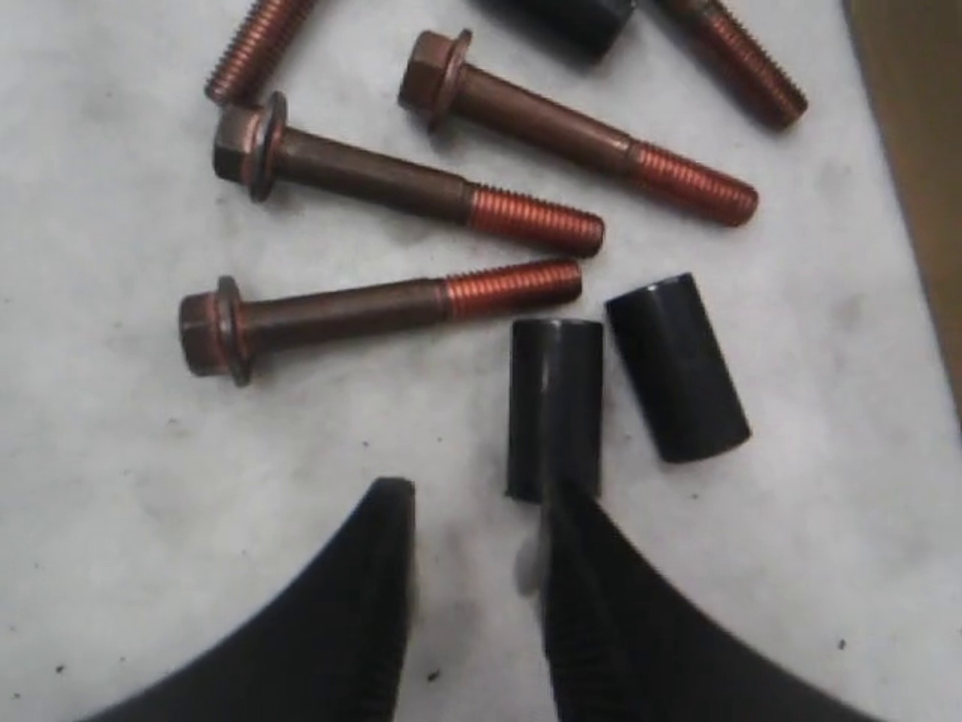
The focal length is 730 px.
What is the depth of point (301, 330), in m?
0.133
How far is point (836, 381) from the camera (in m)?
0.153
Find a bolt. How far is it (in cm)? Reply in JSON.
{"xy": [439, 86], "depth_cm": 13.4}
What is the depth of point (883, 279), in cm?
15.5
